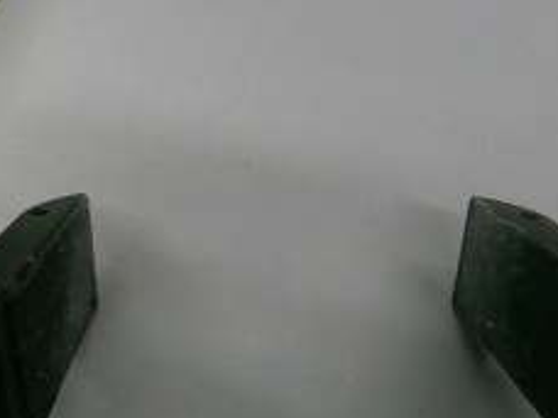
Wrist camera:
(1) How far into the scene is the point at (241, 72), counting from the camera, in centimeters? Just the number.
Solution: 13
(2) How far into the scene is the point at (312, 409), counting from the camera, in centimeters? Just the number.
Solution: 10
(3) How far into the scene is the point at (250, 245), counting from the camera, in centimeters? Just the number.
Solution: 11
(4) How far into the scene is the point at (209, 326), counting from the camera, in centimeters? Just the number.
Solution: 10
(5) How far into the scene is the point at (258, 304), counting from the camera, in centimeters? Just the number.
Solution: 11
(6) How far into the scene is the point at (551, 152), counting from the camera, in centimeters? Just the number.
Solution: 13
